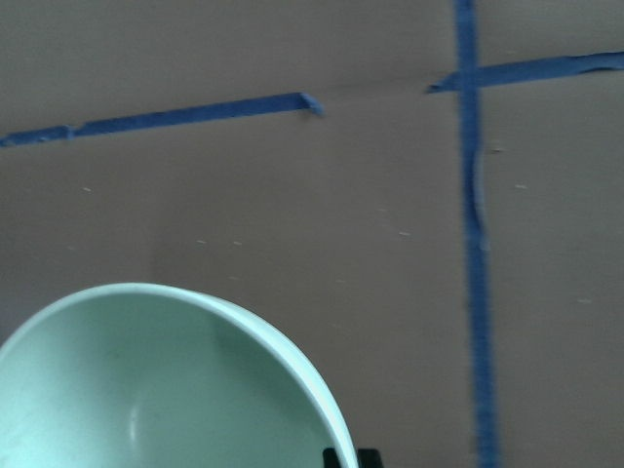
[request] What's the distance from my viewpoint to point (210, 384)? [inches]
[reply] Roughly 7.5 inches from the viewpoint.
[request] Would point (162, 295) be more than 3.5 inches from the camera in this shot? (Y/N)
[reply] Y
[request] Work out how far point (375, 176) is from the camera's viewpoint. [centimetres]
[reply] Approximately 24.3 centimetres.
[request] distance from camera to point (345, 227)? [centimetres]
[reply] Roughly 24.9 centimetres.
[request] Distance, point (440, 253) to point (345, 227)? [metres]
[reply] Roughly 0.052 metres in a straight line.
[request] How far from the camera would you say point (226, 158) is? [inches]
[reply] Its depth is about 10.9 inches.
